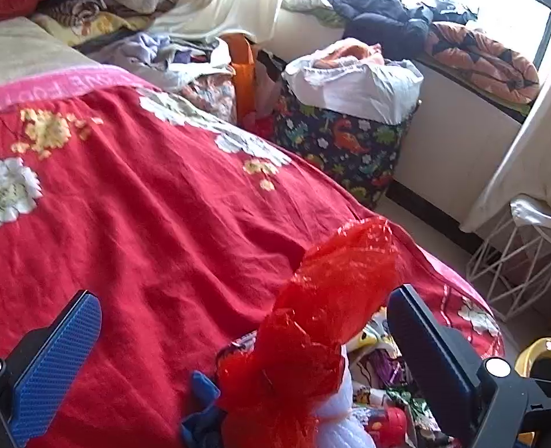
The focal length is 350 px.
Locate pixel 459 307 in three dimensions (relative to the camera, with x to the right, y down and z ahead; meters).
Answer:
(0.225, 0.104, 0.380)

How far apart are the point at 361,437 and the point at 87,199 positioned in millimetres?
315

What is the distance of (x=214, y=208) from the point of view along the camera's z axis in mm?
356

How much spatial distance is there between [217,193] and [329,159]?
90.6 centimetres

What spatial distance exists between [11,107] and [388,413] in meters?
0.526

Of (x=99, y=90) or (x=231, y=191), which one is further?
(x=99, y=90)

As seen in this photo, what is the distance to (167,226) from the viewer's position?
30.2 cm

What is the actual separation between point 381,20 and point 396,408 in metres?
1.487

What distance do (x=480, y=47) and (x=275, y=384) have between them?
5.132ft

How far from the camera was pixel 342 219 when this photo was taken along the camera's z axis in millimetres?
412

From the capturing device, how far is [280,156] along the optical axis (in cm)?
50.3

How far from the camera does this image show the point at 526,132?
1.038 metres

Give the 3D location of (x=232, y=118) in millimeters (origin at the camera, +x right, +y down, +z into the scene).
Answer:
(-182, -456, 1473)

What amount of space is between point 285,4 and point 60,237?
164.6cm

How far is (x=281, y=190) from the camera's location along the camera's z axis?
419 mm

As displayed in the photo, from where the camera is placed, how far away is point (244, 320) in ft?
0.868

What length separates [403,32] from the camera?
48.61 inches

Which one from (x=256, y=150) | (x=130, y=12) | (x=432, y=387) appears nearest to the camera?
(x=432, y=387)

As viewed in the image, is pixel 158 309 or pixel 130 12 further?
pixel 130 12

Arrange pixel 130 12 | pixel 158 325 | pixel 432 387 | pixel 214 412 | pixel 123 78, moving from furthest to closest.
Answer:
1. pixel 130 12
2. pixel 123 78
3. pixel 158 325
4. pixel 214 412
5. pixel 432 387

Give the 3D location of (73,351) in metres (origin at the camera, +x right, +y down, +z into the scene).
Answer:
(-0.057, 0.038, 0.084)

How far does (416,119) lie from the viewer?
141.5 cm

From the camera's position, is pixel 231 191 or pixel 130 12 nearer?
pixel 231 191
